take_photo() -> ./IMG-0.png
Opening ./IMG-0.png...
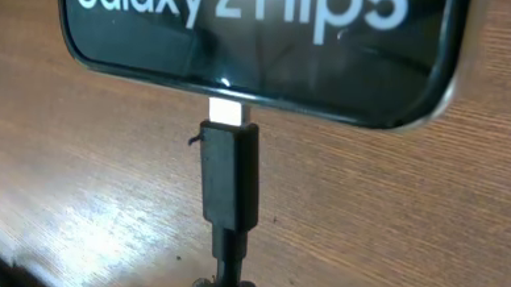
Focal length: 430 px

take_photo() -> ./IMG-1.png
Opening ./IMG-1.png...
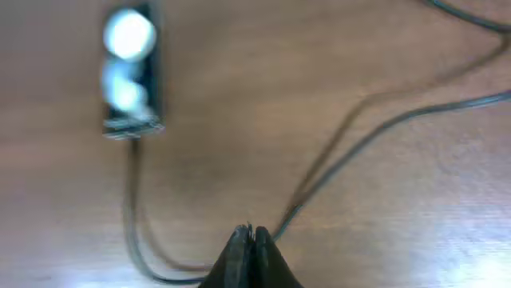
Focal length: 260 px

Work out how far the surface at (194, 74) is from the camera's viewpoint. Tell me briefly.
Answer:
The surface at (194, 74) is at a depth of 0.288 metres.
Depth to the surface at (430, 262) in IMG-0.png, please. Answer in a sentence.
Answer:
The depth of the surface at (430, 262) in IMG-0.png is 0.241 metres.
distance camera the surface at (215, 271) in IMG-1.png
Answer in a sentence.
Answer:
The range from the camera to the surface at (215, 271) in IMG-1.png is 0.061 metres.
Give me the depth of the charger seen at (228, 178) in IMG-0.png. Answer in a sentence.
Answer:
The camera is separated from the charger seen at (228, 178) in IMG-0.png by 0.081 metres.
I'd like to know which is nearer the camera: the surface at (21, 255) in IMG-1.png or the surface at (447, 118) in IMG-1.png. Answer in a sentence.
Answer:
Comparing how far the surface at (21, 255) in IMG-1.png and the surface at (447, 118) in IMG-1.png are from the camera, the nearer is the surface at (447, 118) in IMG-1.png.
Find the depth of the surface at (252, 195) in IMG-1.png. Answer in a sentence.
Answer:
The camera's distance to the surface at (252, 195) in IMG-1.png comes out to 0.245 metres.
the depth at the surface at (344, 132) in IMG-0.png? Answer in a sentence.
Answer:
In camera coordinates, the surface at (344, 132) in IMG-0.png has a depth of 0.277 metres.
